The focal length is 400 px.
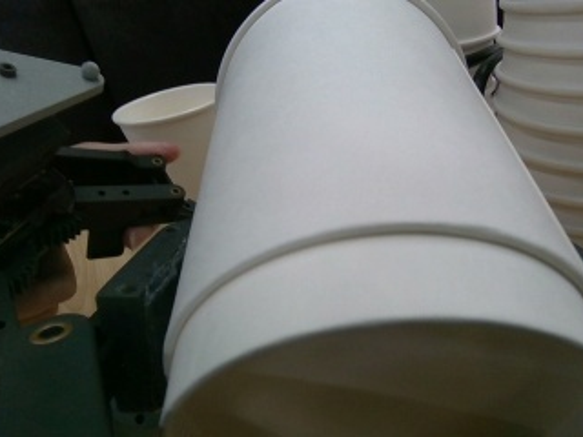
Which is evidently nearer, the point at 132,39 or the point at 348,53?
the point at 348,53

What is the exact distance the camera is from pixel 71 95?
0.131 metres

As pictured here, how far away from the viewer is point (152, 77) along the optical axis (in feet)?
3.791

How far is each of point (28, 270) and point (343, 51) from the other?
0.139 m

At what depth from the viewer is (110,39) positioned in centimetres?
106.9

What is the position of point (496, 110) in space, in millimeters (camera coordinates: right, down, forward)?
(92, -49, 170)

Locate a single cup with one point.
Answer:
(164,117)

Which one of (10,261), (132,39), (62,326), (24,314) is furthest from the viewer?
(132,39)

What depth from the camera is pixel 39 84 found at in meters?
0.128

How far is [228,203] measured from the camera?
0.066 meters

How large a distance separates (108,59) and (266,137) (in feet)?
3.934

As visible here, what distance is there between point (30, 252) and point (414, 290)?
0.504 feet

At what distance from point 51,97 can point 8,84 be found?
1.1cm

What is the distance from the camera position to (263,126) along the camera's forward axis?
0.073 m

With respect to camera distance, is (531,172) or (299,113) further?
(531,172)

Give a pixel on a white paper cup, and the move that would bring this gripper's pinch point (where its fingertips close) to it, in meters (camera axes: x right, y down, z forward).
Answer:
[370, 164], offset (-0.005, -0.014, -0.054)

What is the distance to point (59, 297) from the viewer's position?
0.637 feet

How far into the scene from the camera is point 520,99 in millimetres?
153

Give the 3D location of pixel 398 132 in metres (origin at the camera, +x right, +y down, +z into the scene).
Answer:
(0.017, -0.014, 0.062)
